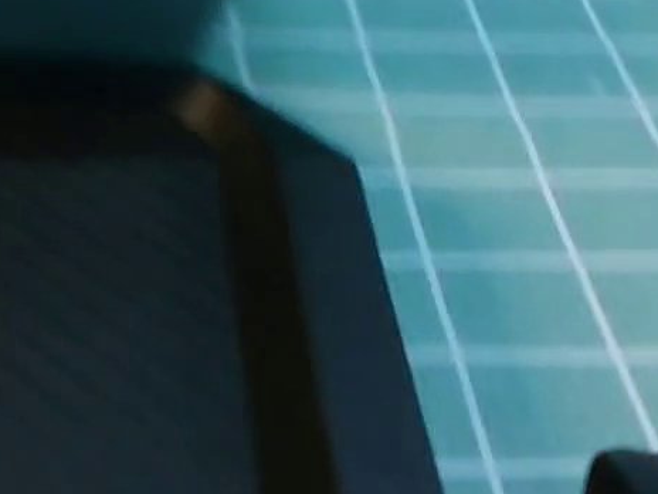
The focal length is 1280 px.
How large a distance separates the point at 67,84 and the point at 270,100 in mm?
73

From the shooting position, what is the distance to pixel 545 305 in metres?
0.40

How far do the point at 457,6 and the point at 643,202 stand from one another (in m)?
0.12

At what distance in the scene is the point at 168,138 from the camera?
16.66 inches

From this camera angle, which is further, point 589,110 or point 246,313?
point 589,110

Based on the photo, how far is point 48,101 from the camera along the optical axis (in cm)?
42.4

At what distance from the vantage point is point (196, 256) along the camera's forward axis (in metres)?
0.39

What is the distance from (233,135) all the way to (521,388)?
11.9cm

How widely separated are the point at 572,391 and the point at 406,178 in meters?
0.10

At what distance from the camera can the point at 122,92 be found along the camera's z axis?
427 mm

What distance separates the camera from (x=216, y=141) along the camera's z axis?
419 millimetres

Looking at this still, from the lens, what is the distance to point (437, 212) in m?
0.43

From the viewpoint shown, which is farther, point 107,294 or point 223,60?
point 223,60

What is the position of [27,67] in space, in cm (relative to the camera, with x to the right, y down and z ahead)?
(-10.1, -6.0, 42.3)

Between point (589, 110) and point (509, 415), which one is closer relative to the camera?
point (509, 415)

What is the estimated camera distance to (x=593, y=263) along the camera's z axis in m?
0.42

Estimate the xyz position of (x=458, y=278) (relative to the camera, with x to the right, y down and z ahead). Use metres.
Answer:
(0.040, 0.010, 0.404)

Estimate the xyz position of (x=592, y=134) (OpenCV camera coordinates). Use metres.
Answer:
(0.093, -0.040, 0.470)

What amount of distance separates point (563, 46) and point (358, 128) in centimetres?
10.4

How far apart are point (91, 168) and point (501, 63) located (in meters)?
0.17

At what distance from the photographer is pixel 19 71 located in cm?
42.3
